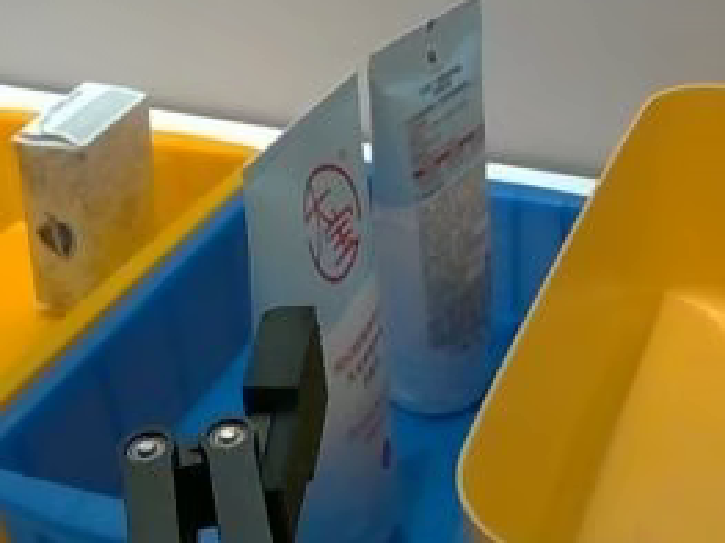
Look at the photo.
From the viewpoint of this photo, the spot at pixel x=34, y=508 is 36 centimeters away.
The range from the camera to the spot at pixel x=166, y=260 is 47 centimeters.
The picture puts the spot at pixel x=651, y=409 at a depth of 47 centimeters.
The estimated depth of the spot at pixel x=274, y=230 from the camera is 32 centimeters.
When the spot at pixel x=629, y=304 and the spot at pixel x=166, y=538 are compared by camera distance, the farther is the spot at pixel x=629, y=304.
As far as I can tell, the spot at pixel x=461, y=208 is 43 centimeters from the camera.
